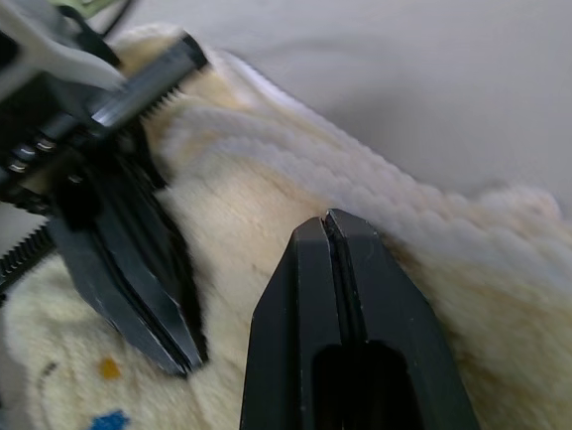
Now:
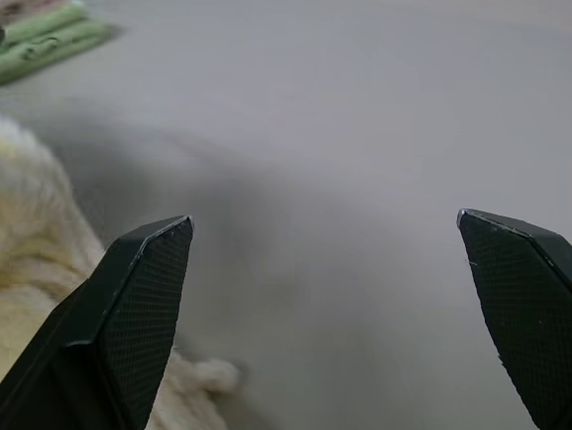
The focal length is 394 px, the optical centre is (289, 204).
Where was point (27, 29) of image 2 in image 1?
out of view
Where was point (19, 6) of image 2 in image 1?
out of view
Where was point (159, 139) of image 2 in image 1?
out of view
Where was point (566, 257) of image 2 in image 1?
on the gripper
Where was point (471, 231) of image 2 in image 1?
on the gripper
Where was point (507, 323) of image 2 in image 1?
on the gripper
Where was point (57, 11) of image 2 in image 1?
out of view
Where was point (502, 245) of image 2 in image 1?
on the gripper
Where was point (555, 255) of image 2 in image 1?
on the gripper
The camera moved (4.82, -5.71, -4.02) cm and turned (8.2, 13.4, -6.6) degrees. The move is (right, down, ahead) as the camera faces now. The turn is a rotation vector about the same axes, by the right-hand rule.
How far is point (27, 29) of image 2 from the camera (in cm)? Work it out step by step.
Same point in image 1: out of view, so can't triangulate
Estimated depth ≈ 46.1 cm
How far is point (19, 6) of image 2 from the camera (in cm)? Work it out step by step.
Same point in image 1: out of view, so can't triangulate
Estimated depth ≈ 45.0 cm
